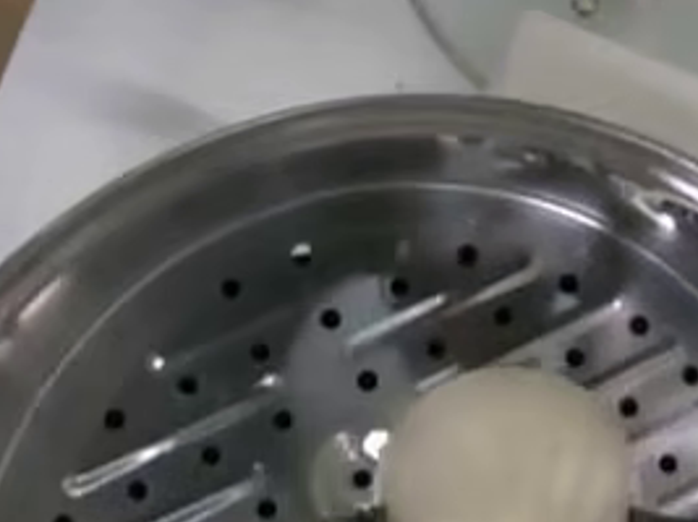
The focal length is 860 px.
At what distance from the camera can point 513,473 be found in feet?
0.733

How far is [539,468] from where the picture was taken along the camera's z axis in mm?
223

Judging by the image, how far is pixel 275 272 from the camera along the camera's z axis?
0.282 meters

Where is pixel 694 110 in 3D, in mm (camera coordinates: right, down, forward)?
(99, -43, 237)

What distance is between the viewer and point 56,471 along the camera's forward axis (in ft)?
0.889

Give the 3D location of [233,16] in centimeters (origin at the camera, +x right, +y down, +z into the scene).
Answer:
(-5.6, -12.4, 45.9)

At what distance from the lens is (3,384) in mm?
240

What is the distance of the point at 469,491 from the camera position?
0.225 metres

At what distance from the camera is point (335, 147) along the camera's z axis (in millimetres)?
234

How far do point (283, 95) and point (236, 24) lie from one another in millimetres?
44

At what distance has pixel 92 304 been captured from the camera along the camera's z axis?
0.262 m

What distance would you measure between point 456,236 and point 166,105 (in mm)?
223

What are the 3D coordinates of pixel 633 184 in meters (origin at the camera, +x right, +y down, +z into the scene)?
(0.079, -0.021, 0.230)

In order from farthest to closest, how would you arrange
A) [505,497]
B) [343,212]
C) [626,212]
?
[343,212]
[626,212]
[505,497]

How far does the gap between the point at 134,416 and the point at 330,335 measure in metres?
0.066

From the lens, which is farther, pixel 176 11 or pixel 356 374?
pixel 176 11

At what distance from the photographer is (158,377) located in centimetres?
27.8

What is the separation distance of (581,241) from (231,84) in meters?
0.238

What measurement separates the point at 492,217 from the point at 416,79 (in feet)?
0.634

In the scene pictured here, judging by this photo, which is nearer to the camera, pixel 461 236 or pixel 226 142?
pixel 226 142

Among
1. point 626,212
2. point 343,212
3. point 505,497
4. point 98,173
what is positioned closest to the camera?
point 505,497

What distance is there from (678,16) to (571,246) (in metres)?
0.232

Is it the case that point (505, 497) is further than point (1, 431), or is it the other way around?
point (1, 431)
